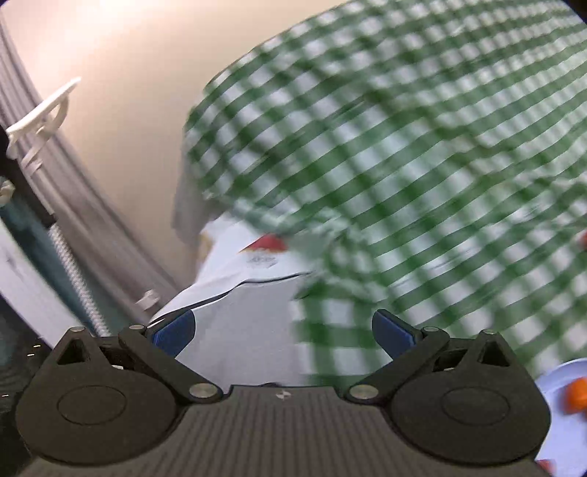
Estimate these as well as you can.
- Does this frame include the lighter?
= no
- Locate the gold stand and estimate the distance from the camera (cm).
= no gold stand in view
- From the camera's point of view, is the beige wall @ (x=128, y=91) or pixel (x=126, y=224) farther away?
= pixel (x=126, y=224)
